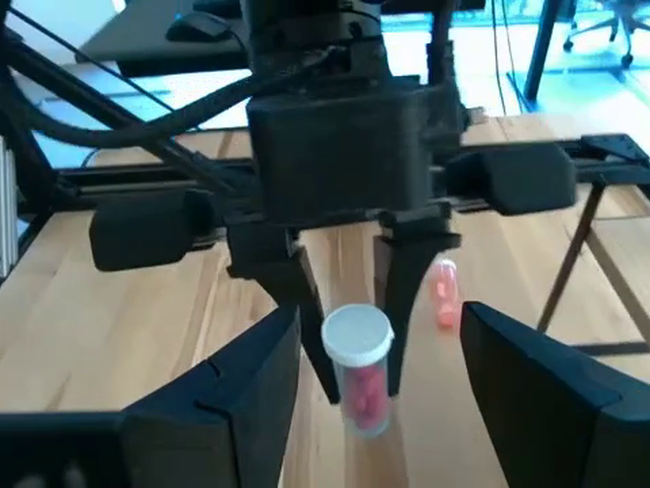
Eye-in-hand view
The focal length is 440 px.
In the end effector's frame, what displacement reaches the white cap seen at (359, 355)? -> 0.6 centimetres left, then 3.8 centimetres down, then 3.9 centimetres forward
